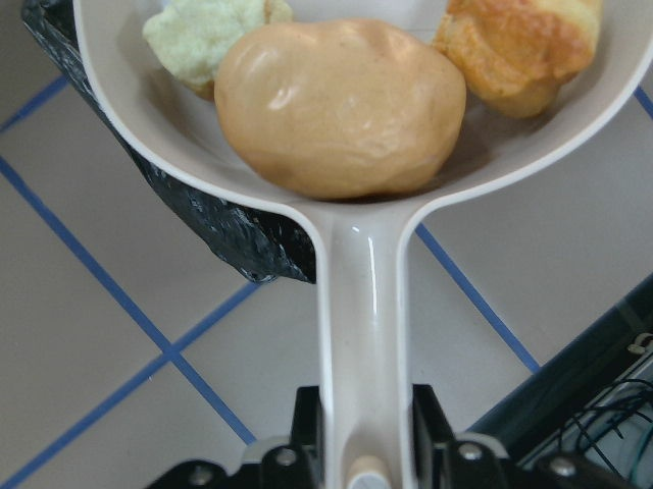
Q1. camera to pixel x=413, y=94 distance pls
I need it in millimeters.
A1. I'd estimate 155 millimeters.

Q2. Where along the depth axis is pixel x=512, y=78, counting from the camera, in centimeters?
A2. Close to 17.6 centimeters.

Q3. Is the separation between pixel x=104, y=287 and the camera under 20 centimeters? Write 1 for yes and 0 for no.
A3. 0

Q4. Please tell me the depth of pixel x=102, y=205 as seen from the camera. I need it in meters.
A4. It's about 0.393 meters away.

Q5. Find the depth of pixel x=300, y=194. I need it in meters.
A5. 0.177 meters from the camera.

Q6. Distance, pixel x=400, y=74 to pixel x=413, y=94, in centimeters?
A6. Approximately 0.8 centimeters.

